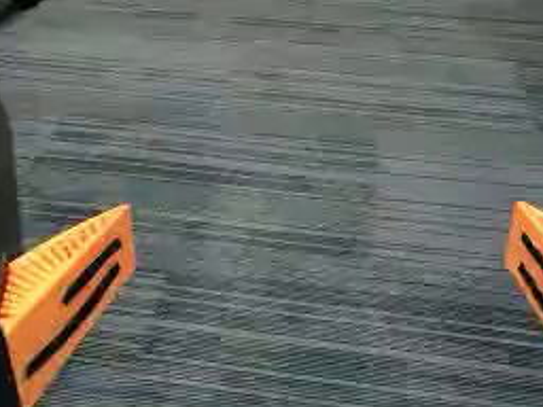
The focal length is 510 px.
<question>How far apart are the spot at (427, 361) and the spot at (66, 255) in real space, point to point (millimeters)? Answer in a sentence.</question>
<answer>The direct distance between the spot at (427, 361) and the spot at (66, 255) works out to 963 mm.</answer>
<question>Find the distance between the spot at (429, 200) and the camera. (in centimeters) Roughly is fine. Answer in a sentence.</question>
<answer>The range from the camera to the spot at (429, 200) is 123 cm.</answer>
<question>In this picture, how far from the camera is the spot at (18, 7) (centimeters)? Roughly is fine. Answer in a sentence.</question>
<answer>The range from the camera to the spot at (18, 7) is 185 cm.</answer>
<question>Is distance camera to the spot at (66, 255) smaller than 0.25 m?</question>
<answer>Yep.</answer>
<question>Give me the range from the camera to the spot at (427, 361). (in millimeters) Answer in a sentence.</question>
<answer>Measured from the camera, the spot at (427, 361) is 1010 mm away.</answer>
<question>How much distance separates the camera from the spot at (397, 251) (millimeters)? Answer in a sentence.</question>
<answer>The depth of the spot at (397, 251) is 1154 mm.</answer>
